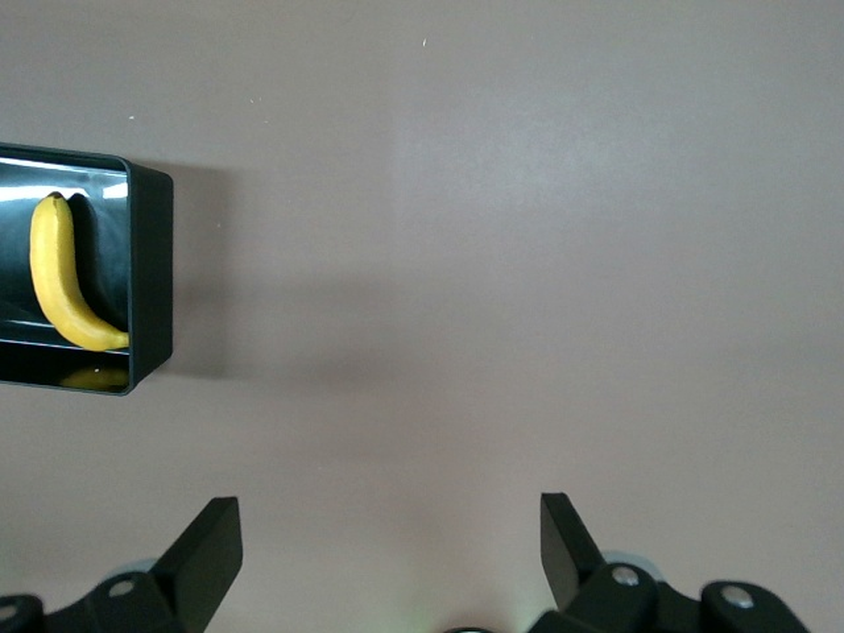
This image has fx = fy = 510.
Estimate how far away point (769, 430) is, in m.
0.615
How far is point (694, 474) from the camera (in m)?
0.630
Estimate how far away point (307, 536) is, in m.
0.665
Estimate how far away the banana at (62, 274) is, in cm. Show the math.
Real size ≈ 16.2 cm
Edges: (34, 212), (97, 349)
Apparent size = √((97 - 34)² + (349 - 212)²) = 151 px
Distance = focal length · real size / apparent size = 510 · 16.2 / 151 = 54.7 cm
